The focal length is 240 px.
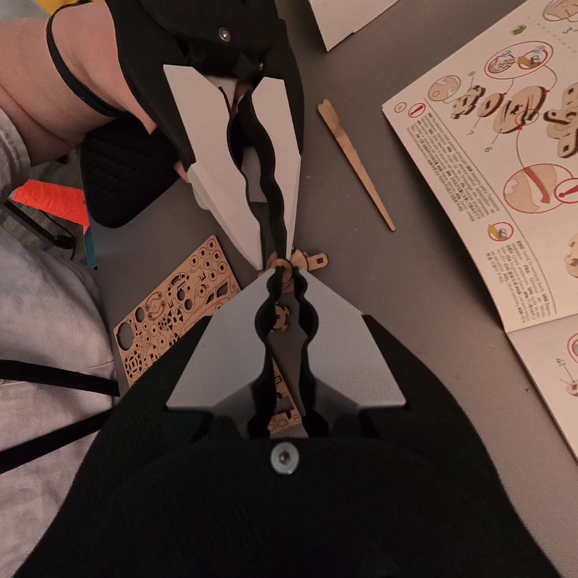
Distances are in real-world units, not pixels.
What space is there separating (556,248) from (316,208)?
122 mm

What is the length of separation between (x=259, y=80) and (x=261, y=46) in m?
0.014

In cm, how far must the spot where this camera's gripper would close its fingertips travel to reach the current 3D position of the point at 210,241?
9.3

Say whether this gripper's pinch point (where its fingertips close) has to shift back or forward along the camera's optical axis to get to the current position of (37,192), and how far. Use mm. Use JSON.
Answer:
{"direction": "forward", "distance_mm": 1135}

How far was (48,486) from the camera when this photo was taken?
0.656 ft

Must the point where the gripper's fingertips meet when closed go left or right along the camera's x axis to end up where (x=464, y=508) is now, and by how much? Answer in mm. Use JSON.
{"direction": "right", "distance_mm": 33}

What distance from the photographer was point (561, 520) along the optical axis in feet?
0.364

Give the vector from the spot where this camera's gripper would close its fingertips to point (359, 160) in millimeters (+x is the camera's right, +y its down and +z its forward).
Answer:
(46, -68, 1)

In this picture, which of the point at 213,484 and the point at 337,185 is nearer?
the point at 213,484

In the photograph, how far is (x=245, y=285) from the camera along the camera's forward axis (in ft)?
0.645

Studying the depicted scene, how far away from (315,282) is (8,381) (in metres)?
0.271

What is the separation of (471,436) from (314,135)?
18.6cm

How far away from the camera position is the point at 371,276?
0.499 feet

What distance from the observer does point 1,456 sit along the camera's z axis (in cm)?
18.4

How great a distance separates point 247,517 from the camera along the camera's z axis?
0.042 m

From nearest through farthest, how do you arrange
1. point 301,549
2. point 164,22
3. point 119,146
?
point 301,549
point 164,22
point 119,146

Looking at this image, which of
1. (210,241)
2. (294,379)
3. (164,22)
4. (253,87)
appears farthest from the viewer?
(210,241)

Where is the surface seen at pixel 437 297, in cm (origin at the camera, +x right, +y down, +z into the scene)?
(8.3, 0.5, 13.6)

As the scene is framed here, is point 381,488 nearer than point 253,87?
Yes

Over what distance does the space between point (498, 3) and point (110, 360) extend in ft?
1.361

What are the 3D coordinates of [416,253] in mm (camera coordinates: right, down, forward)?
(74, -20, 141)

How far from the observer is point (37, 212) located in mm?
1703

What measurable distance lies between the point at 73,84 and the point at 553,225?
0.316 m

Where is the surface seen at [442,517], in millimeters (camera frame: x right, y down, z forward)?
(27, 40, 42)

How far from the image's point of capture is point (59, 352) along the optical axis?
0.775 feet

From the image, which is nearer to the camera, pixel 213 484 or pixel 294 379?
pixel 213 484

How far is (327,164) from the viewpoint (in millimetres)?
167
